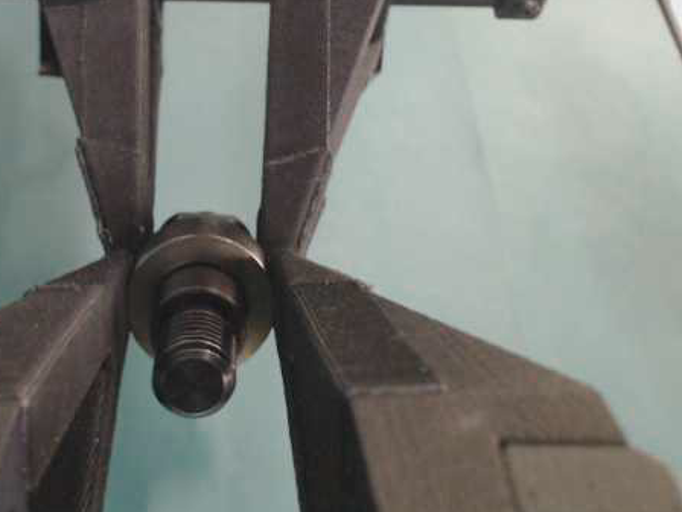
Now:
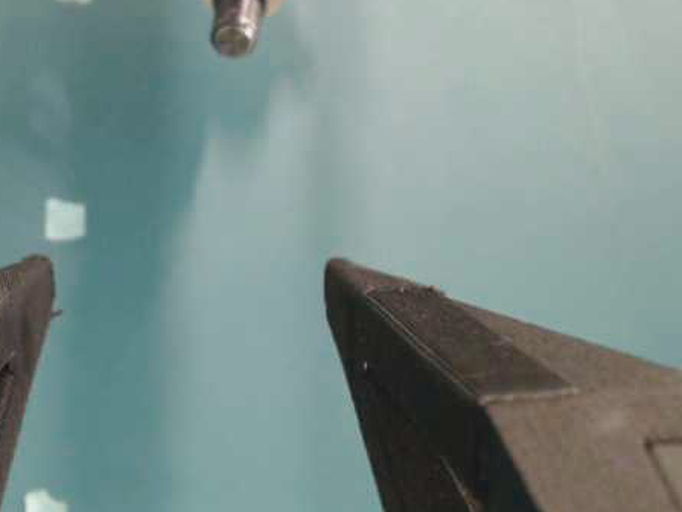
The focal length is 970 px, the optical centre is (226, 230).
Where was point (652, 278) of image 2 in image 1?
out of view
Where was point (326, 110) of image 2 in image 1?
[264, 492]
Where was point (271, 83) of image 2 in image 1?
[189, 446]
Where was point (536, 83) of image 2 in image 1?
hidden
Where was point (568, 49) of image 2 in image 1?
hidden
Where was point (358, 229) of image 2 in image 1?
out of view
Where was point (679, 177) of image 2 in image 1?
out of view
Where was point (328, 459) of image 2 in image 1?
out of view
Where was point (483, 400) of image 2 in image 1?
on the gripper
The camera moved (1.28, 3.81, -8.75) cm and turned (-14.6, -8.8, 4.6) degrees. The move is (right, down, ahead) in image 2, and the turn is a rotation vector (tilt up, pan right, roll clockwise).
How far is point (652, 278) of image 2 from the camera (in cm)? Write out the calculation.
Match in image 1: out of view, so can't triangulate
Estimated depth ~ 29.9 cm
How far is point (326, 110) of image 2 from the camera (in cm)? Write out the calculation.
Match in image 1: (264, 492)
Lens distortion: small
Corrected for the turn = (264, 492) rotated by (14.6, 8.8, -4.6) degrees = (423, 231)
Parallax in y = 231 - 110 = 121 px
Pixels from centre = 231 - 230 = 1 px
Depth = (focal length * move down - pixels from centre * move ahead) / parallax = (970 * 3.81 - 1 * (-8.75)) / 121 = (3695.7 - (-8.75)) / 121 = 3704.45 / 121 = 30.6 cm
